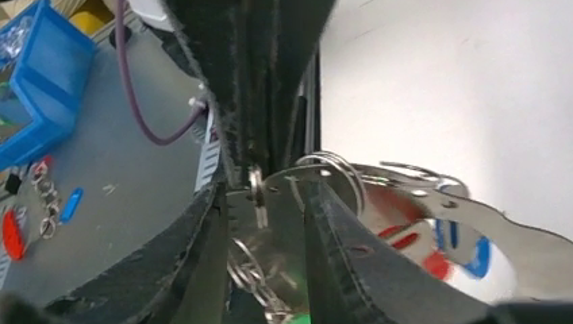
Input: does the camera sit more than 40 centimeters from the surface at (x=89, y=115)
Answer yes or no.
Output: yes
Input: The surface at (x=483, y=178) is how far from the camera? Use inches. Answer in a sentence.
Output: The camera is separated from the surface at (x=483, y=178) by 15.4 inches.
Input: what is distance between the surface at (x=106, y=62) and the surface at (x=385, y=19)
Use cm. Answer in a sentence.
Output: The Euclidean distance from the surface at (x=106, y=62) to the surface at (x=385, y=19) measures 51.8 centimeters.
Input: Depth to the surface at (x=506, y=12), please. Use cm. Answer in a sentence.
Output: The camera sees the surface at (x=506, y=12) at a depth of 45.0 centimeters.
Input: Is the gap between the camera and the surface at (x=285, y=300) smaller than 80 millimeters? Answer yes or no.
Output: no
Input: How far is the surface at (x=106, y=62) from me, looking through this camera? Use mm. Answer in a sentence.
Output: In camera coordinates, the surface at (x=106, y=62) has a depth of 893 millimeters.
